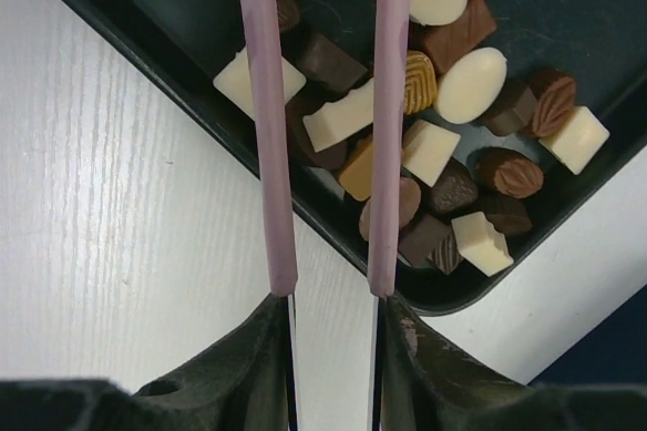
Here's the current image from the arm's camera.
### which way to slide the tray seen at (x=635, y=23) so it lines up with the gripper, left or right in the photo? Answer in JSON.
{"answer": "left"}

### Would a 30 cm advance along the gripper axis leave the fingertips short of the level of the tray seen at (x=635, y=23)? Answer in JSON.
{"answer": false}

